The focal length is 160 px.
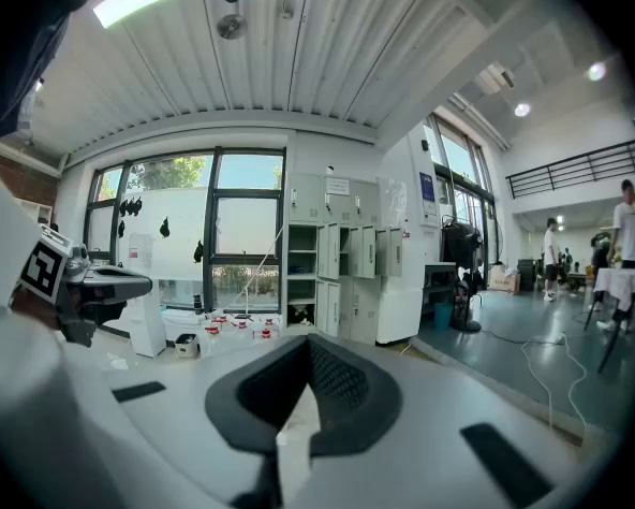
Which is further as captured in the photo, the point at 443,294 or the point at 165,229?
the point at 443,294

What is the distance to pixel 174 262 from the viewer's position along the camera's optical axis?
1.666 m

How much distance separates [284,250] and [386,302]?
102.5cm

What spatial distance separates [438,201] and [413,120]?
4.526 feet

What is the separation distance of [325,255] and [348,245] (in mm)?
295

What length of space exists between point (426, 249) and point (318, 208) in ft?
5.992

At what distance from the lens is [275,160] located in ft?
6.541

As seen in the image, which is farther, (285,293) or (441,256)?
(441,256)

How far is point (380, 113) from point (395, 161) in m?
0.711

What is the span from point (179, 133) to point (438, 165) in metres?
4.304

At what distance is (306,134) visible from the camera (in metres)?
1.771

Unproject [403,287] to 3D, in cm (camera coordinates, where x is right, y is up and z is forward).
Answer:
(83.4, -31.2, 145.5)

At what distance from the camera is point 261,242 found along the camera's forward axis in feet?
6.342

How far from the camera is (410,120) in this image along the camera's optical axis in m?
1.368

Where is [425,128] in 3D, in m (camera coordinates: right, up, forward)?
(2.329, 2.666, 2.601)

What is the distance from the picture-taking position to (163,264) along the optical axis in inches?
64.01

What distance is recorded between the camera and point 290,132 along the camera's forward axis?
1.700 m

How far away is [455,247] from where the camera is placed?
2019mm

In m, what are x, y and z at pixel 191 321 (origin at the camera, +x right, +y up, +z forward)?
(-1.409, -0.760, 1.442)

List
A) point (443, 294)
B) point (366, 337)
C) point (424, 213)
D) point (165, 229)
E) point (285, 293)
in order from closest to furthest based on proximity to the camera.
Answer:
point (285, 293), point (366, 337), point (165, 229), point (443, 294), point (424, 213)

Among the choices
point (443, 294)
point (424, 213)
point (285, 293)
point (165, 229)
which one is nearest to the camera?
point (285, 293)

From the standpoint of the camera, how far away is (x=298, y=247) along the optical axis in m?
1.694

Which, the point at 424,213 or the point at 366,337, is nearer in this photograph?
the point at 366,337
